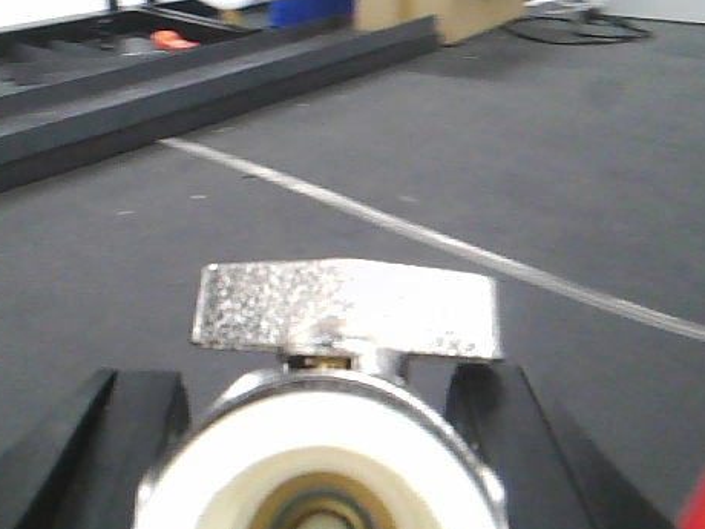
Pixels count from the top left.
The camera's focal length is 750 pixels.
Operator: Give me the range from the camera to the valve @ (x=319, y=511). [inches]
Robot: 4.1 inches
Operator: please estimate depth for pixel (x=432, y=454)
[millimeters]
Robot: 101 millimeters
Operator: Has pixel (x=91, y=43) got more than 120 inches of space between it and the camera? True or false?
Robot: False
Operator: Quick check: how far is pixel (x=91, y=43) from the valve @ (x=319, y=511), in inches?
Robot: 70.3 inches
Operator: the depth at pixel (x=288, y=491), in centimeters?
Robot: 10.3 centimeters
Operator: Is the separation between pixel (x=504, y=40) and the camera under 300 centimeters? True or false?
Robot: True
